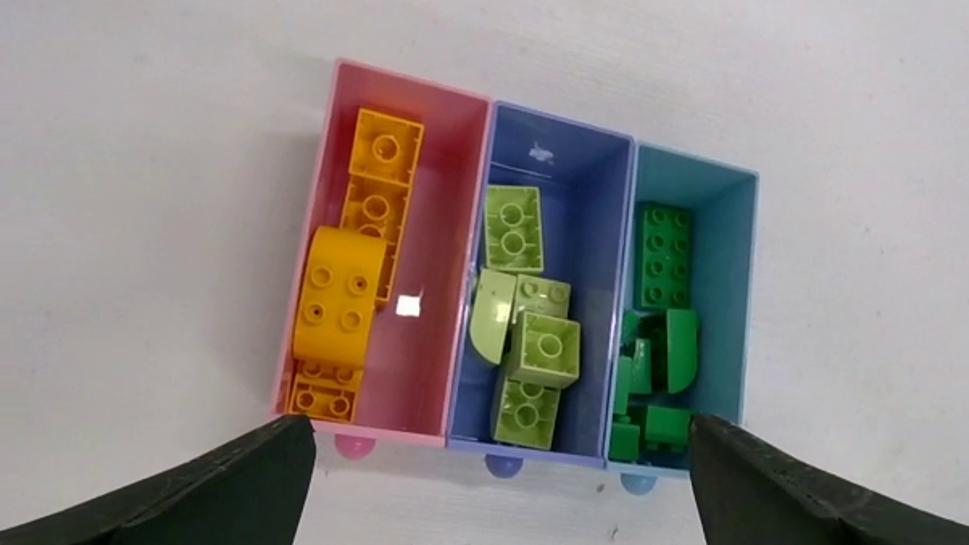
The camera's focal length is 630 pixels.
the lime-green square plastic brick at 545,342 forward offset from the fingertips along the gripper's axis: 0.131 m
required lateral move for the lime-green square plastic brick at 545,342: right
